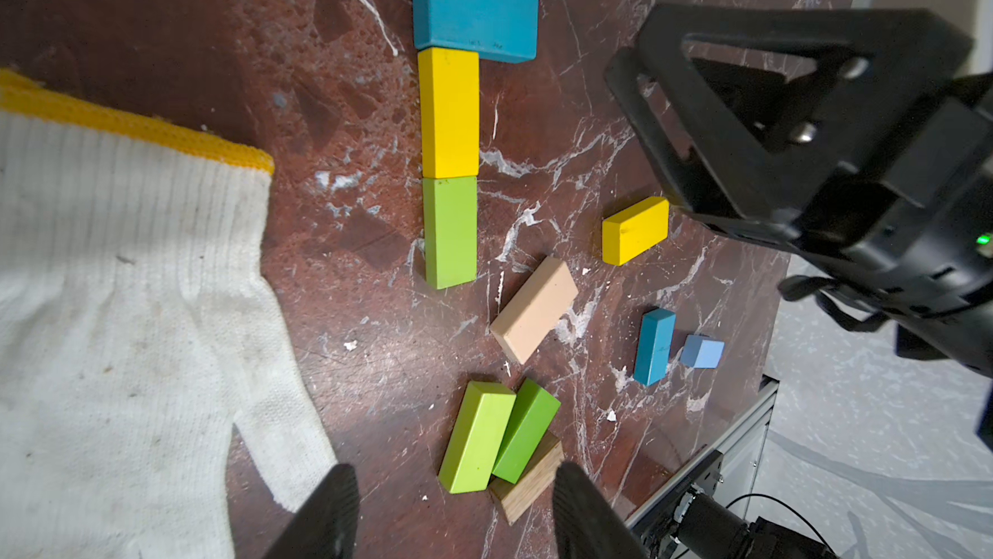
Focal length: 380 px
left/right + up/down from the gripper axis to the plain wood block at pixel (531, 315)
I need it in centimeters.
Go 4.5 centimeters to the right and 3.8 centimeters down.

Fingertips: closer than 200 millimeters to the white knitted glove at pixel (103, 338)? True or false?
True.

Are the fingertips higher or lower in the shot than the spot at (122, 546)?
The fingertips are higher in the shot.

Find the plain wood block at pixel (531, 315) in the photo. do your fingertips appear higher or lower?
In the photo, the fingertips appear lower than the plain wood block at pixel (531, 315).

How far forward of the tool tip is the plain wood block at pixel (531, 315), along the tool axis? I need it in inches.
Approx. 5.0 inches.

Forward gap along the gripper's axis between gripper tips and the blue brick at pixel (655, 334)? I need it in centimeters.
Estimated 20.3 centimeters.

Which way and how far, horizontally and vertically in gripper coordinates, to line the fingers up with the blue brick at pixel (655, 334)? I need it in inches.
Aligning the claw with the blue brick at pixel (655, 334) in the end effector's frame takes 6.7 inches to the right and 4.1 inches down.

